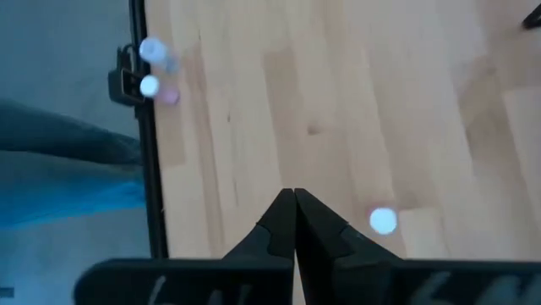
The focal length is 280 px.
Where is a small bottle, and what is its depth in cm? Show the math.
Location: (382, 221)
Endpoints: (369, 221), (396, 221)
Apparent size = 396 − 369 = 27 px
Actual size ≈ 2.7 cm
Depth = focal length × actual size ÷ apparent size = 280 × 2.7 ÷ 27 = 28.0 cm
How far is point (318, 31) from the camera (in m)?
0.386
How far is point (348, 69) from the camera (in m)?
0.372
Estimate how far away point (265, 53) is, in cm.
40.3
